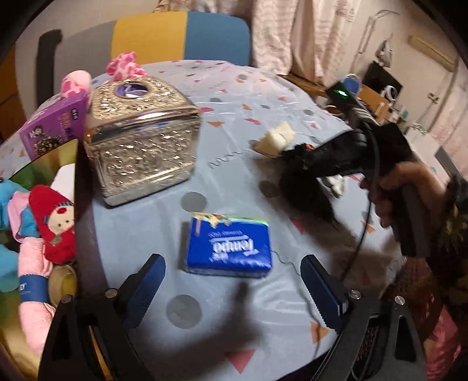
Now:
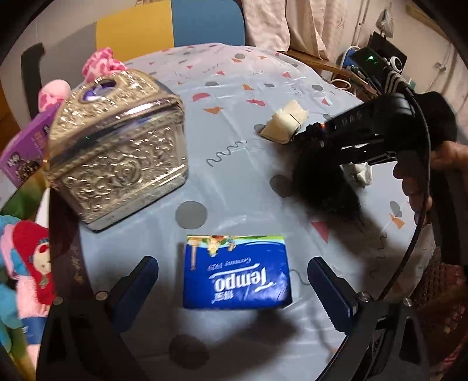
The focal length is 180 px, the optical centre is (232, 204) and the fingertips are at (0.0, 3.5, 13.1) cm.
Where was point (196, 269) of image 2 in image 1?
[199, 235]
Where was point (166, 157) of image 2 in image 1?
[182, 153]
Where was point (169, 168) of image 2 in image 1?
[182, 163]
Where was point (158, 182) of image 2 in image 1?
[172, 172]
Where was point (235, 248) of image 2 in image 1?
[230, 224]
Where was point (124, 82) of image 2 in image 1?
[155, 88]
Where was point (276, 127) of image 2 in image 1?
[268, 144]
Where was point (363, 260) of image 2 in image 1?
[334, 252]
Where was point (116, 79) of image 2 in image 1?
[145, 83]
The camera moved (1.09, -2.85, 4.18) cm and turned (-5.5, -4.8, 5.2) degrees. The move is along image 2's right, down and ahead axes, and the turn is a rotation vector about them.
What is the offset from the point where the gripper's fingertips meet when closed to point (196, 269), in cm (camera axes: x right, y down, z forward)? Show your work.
Same point in image 1: (199, 235)
Lens distortion: small
Corrected for the turn = (199, 235) rotated by (5.5, 4.8, -5.2) degrees = (217, 219)
Disparity in y = 219 - 269 = -50 px
Pixels from centre = 219 - 204 = 15 px
Depth = (focal length · move down - pixels from centre · move ahead) / disparity = (180 · (-2.85) - 15 · 4.18) / (-50) = (-513 - 62.7) / (-50) = -575.7 / (-50) = 11.5 cm
Right of the camera ≈ -2.4 cm
Down from the camera ≈ 4.4 cm
Offset = (right, down, depth) - fingertips = (-2.4, 4.4, 11.5) - (0.0, 3.5, 13.1) = (-2.4, 0.9, -1.6) cm
Between the fingers? maybe
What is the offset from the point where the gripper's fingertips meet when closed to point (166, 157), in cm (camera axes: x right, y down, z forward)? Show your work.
Same point in image 1: (182, 153)
Lens distortion: small
Corrected for the turn = (182, 153) rotated by (5.5, 4.8, -5.2) degrees = (191, 139)
Disparity in x = 191 - 166 = 25 px
Pixels from centre = 191 - 232 = -41 px
Depth = (focal length · move right - pixels from centre · move ahead) / disparity = (180 · 1.09 - (-41) · 4.18) / 25 = (196.2 - (-171.38)) / 25 = 367.58 / 25 = 14.7 cm
Right of the camera ≈ -5.8 cm
Down from the camera ≈ -4.2 cm
Offset = (right, down, depth) - fingertips = (-5.8, -4.2, 14.7) - (0.0, 3.5, 13.1) = (-5.8, -7.7, 1.6) cm
Between the fingers? no
